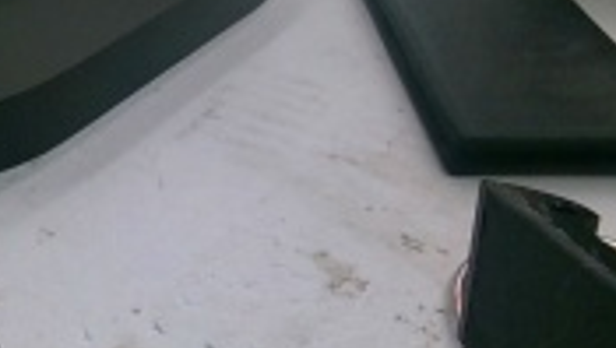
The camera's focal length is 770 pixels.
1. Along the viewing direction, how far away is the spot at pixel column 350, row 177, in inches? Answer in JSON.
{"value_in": 11.4}
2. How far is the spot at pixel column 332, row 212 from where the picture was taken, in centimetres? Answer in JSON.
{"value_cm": 27.3}
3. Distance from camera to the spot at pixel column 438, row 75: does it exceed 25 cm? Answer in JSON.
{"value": true}
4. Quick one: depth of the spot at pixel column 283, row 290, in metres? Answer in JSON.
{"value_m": 0.239}
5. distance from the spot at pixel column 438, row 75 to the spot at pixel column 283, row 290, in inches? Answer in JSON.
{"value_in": 5.2}
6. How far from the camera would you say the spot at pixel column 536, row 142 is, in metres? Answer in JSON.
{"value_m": 0.299}
